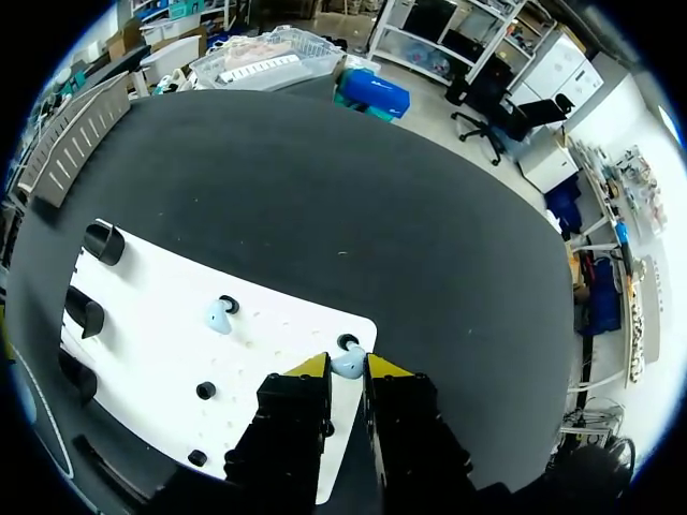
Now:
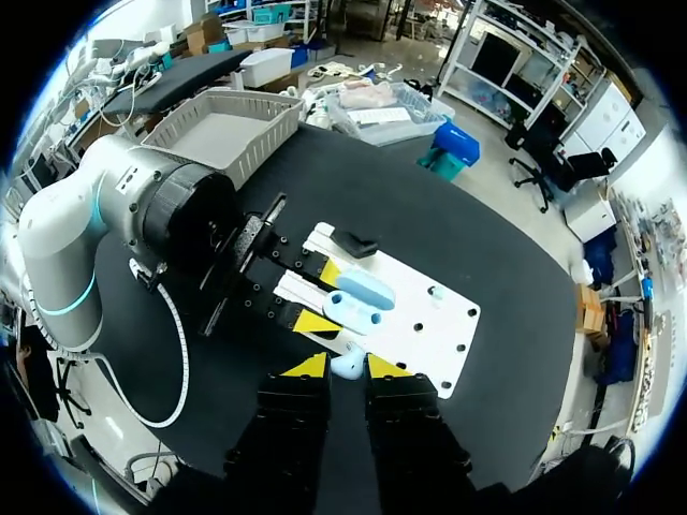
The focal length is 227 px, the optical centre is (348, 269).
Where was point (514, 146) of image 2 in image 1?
[456, 102]
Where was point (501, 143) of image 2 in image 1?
[441, 100]
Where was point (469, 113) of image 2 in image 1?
[403, 74]
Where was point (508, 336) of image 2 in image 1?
[462, 362]
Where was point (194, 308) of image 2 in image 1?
out of view
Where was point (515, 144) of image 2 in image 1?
[457, 99]
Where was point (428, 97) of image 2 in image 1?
[340, 48]
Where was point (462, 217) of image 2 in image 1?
[333, 142]
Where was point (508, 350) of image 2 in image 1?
[464, 389]
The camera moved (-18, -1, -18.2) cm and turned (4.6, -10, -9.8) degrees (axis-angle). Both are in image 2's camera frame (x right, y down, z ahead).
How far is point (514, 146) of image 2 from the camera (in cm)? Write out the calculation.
In image 1: (456, 102)
Lens distortion: too large to triangulate
Estimated depth: about 186.6 cm
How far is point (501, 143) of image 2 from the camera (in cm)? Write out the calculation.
In image 1: (441, 100)
Lens distortion: too large to triangulate
Estimated depth: about 191.7 cm
